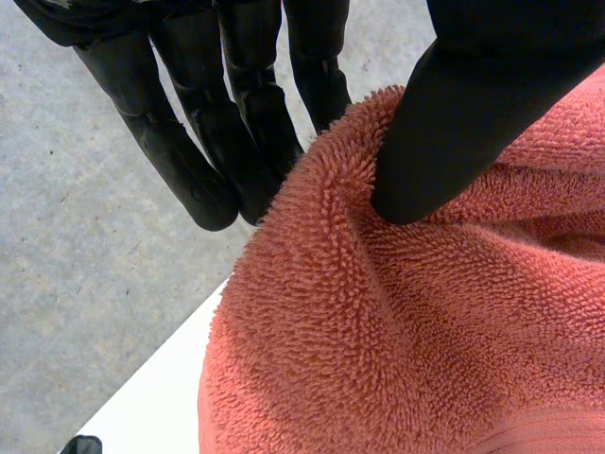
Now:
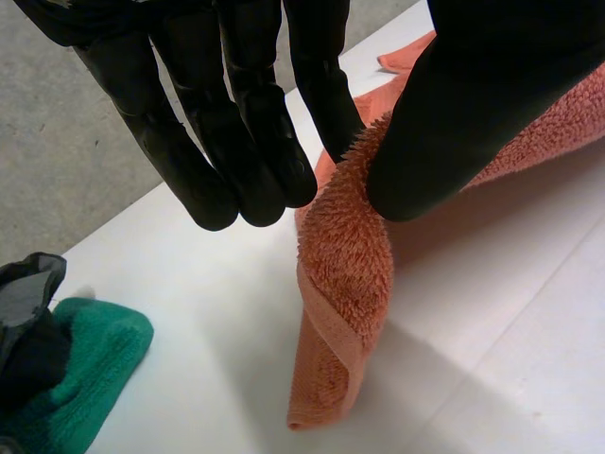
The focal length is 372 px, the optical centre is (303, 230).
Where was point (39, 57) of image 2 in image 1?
[73, 231]
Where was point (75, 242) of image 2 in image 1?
[115, 390]
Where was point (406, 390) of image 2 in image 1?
out of view
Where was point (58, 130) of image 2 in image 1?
[92, 289]
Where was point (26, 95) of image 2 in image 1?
[64, 265]
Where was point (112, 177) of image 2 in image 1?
[143, 321]
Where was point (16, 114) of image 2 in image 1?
[56, 284]
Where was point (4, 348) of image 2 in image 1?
out of view
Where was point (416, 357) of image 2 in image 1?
out of view
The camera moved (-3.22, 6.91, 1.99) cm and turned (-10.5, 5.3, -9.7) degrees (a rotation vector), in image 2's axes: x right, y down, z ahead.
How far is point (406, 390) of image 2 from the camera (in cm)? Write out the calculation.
Same point in image 1: out of view, so can't triangulate
Depth by eye: about 16.3 cm
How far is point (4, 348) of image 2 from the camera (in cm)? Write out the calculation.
Same point in image 1: out of view, so can't triangulate
Depth by eye: about 20.3 cm
